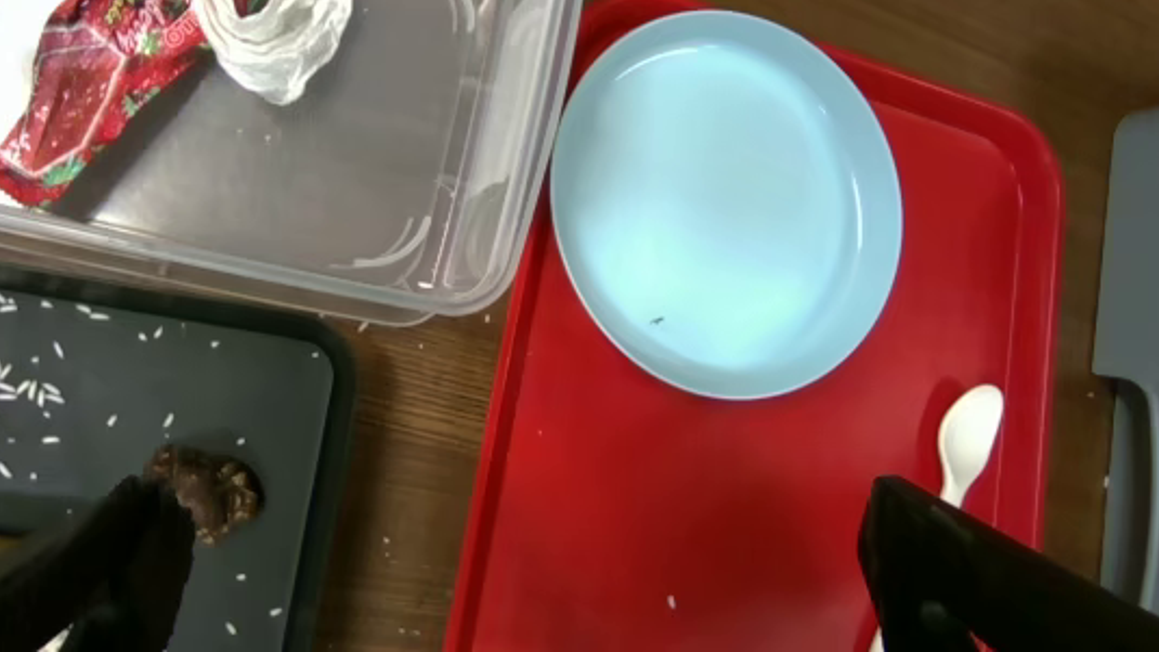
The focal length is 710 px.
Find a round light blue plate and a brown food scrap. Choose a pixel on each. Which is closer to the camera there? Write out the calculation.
Round light blue plate: pixel (728, 185), depth ≈ 35.0 cm
Brown food scrap: pixel (213, 481), depth ≈ 26.6 cm
Comparison: 26.6 < 35.0
Closer: brown food scrap
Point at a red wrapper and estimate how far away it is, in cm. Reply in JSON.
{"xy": [122, 42], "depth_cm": 27.2}
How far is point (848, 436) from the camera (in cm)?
35.5
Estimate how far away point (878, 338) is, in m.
0.366
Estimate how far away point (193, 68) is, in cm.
29.2
